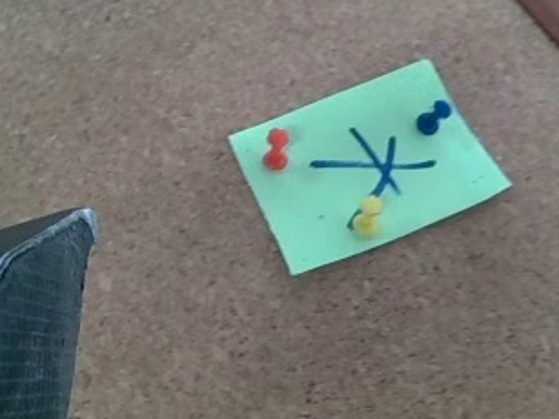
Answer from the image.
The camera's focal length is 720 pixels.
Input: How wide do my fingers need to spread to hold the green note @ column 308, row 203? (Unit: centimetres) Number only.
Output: 7.4
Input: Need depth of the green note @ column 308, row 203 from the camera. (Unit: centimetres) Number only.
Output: 22.4
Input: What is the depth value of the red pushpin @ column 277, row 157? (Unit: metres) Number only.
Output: 0.228
